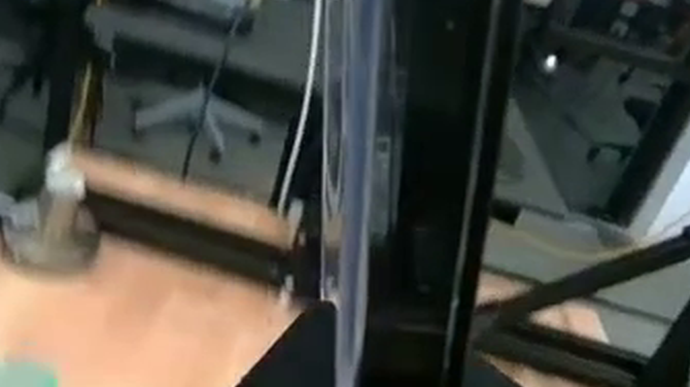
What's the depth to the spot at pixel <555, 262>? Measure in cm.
Around 322.4 cm
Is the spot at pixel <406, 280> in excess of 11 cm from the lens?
No
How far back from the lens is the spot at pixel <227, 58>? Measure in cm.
Around 100.9 cm
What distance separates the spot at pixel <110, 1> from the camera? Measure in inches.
Around 41.8 in
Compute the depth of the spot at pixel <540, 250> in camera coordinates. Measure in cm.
Around 330.3 cm
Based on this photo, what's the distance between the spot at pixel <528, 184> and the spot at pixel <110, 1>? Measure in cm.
Around 74.4 cm
